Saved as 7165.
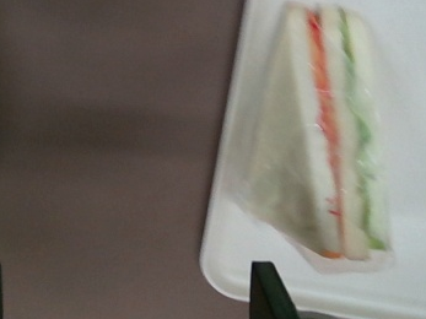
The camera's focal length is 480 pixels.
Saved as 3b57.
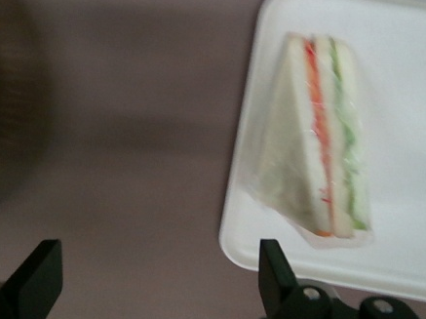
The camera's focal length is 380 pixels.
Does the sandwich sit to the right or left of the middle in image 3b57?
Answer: right
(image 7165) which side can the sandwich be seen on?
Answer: right
